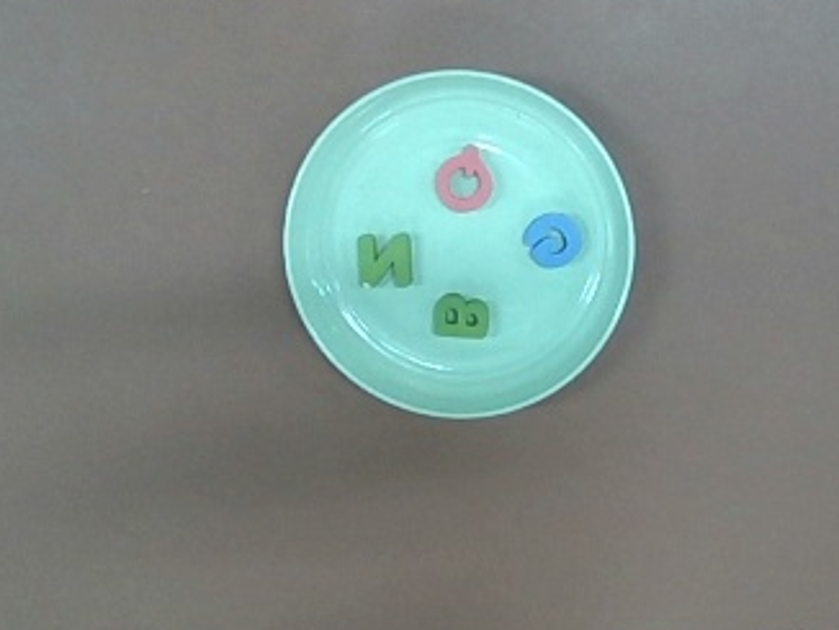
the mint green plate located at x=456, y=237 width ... 19.8 centimeters
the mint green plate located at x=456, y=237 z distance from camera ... 58.1 centimeters
